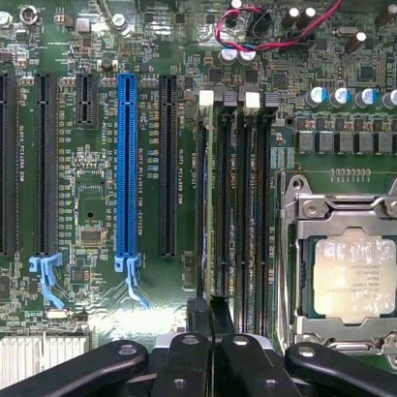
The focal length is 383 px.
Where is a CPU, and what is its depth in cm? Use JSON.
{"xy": [356, 278], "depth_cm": 19.4}
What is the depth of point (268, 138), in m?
0.20
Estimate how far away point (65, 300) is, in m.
0.20
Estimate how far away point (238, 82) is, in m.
0.20
